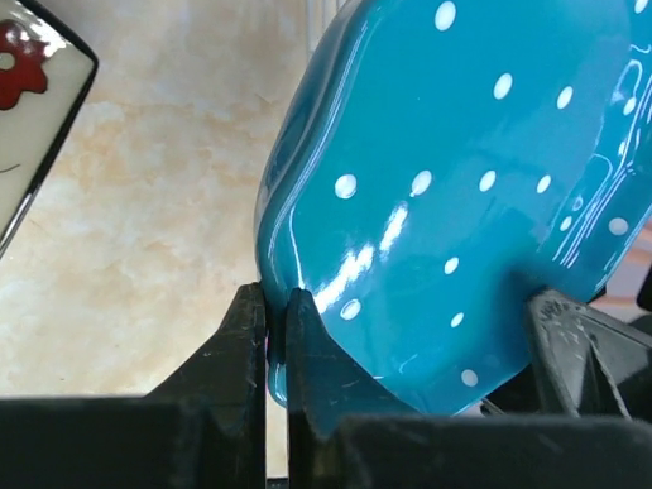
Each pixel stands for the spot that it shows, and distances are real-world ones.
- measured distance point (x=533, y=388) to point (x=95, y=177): 0.253 m
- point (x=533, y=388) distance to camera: 0.254 m
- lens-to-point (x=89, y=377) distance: 0.350 m
